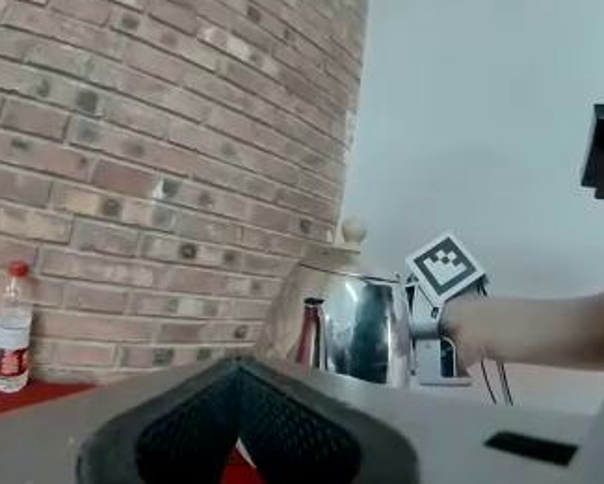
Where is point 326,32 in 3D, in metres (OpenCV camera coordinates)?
(0.099, -0.605, 0.713)

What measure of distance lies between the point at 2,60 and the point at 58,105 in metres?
0.131

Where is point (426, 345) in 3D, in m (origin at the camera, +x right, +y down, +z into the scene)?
(0.135, 0.109, 0.294)

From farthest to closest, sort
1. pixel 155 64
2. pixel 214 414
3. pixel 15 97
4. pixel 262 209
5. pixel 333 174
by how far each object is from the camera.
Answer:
pixel 333 174
pixel 262 209
pixel 155 64
pixel 15 97
pixel 214 414

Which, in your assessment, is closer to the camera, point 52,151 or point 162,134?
point 52,151

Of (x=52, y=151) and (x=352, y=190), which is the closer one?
(x=52, y=151)

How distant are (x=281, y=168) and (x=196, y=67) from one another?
0.303 metres

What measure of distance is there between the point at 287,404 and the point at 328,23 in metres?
0.944

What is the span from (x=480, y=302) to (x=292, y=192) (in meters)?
0.508

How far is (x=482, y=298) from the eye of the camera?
28.1 centimetres

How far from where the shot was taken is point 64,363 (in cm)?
38.3

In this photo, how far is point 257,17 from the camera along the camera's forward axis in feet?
1.811

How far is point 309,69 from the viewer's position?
686 millimetres

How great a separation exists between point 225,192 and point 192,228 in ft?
0.348

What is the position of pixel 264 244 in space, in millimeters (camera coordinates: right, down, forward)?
(-87, 7, 668)

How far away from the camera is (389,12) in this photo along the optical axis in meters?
0.788

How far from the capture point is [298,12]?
634mm

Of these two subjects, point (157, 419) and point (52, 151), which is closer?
point (157, 419)

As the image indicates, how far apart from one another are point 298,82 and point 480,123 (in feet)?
1.488

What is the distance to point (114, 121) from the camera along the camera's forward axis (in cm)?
39.0

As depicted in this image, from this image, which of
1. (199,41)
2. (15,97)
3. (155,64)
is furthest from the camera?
(199,41)

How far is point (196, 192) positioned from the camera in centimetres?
52.5

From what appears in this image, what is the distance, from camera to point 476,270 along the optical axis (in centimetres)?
28.9
